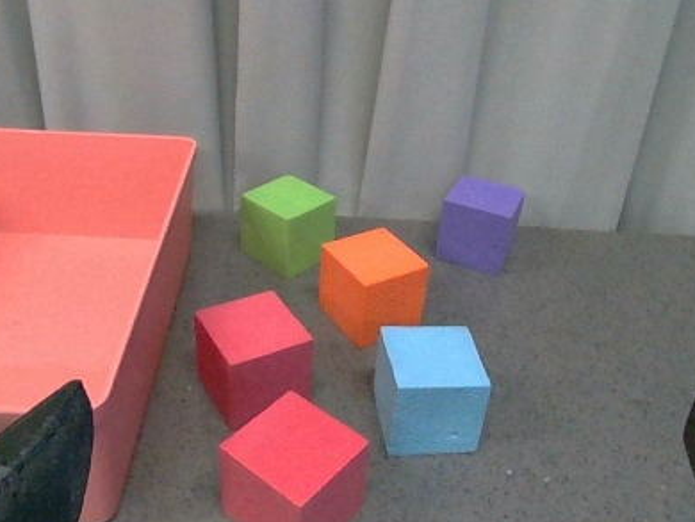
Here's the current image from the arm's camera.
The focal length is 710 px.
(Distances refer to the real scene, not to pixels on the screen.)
direct distance pixel (x=610, y=120)–pixel (x=148, y=43) ... 43 centimetres
pixel (x=97, y=510) depth value ... 38 centimetres
pixel (x=610, y=120) camera depth ... 68 centimetres
